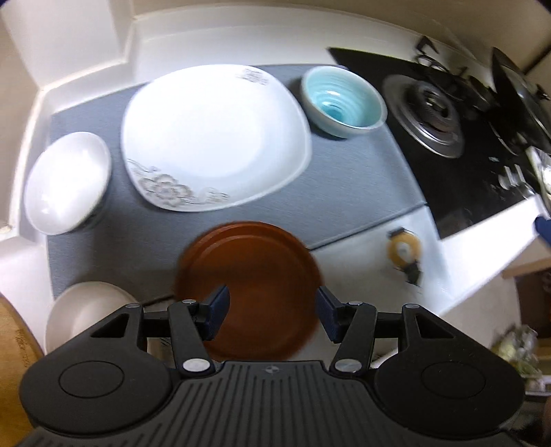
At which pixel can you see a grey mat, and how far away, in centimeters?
[361, 185], 31.5 centimeters

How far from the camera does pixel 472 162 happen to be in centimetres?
39.3

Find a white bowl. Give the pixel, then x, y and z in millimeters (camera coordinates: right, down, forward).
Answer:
(65, 182), at (-232, -54, 214)

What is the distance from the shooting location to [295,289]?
0.258m

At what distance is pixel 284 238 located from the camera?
0.267m

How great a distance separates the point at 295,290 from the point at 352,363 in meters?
0.199

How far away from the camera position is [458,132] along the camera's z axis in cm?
40.1

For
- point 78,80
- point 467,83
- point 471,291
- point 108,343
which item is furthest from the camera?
point 467,83

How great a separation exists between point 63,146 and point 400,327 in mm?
323

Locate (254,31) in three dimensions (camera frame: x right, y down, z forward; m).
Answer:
(-0.036, -0.379, 0.380)

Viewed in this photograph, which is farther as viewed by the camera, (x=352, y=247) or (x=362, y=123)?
(x=362, y=123)

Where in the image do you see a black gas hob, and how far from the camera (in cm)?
[447, 137], 38.0 cm

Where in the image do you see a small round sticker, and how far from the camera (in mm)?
(403,246), 304 mm

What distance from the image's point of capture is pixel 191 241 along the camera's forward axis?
0.256 m

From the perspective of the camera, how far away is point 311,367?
60mm

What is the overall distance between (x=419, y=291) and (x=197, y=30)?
56.4 centimetres

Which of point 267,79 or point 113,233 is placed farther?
point 267,79

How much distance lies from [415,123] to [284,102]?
0.806 feet

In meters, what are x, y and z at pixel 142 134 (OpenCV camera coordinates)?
(-0.152, -0.111, 0.256)

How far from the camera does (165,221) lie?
25.6 centimetres

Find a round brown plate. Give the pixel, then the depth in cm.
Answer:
(251,271), 25.6 cm

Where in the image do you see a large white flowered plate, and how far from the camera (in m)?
(213, 137), 0.288 m

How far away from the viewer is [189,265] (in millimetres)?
244
